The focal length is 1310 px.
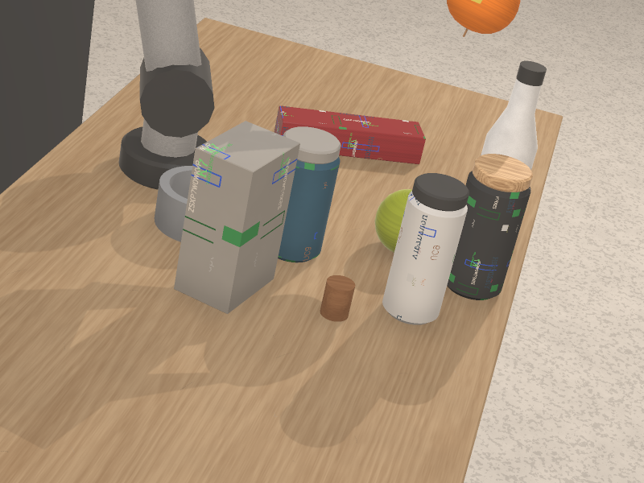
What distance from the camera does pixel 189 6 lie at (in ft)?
4.770

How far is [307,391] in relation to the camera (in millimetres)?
1239

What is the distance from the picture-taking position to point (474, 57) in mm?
3938

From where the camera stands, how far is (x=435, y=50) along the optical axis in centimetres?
393.1

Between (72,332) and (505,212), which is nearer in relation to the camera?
(72,332)

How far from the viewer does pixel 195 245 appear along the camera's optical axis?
4.315 feet

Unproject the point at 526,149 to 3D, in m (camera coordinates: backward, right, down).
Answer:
(-1.469, 0.230, -0.103)

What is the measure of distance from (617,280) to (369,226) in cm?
146.5

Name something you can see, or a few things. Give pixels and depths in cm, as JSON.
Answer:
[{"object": "cylinder", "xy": [337, 298], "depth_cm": 134.0}, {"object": "box", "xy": [360, 134], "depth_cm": 168.7}]

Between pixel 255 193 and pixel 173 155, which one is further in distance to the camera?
pixel 173 155

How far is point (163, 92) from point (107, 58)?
6.595ft

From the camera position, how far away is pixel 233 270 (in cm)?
130.3

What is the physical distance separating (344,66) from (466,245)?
632 mm

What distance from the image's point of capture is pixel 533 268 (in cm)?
285.9

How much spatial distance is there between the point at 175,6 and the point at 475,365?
510mm

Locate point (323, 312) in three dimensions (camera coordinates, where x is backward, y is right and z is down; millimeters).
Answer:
(-1356, 1, 74)

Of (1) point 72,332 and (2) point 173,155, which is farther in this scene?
(2) point 173,155

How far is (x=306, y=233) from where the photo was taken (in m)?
1.419
